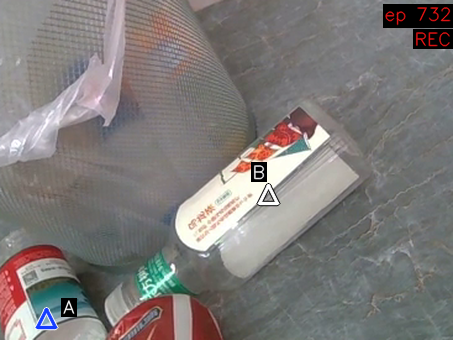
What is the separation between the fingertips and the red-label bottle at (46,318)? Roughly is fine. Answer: Approx. 29 centimetres
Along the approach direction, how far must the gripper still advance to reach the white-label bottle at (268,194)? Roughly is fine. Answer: Approx. 18 centimetres
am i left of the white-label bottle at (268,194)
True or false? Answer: True
